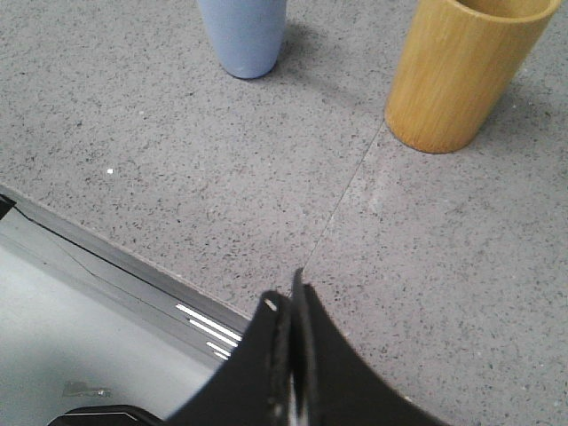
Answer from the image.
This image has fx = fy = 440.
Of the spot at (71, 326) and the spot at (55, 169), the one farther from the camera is the spot at (71, 326).
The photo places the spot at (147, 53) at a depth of 42 cm.
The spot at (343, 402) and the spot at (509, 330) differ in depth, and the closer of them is the spot at (343, 402).
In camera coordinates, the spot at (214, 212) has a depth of 34 cm.
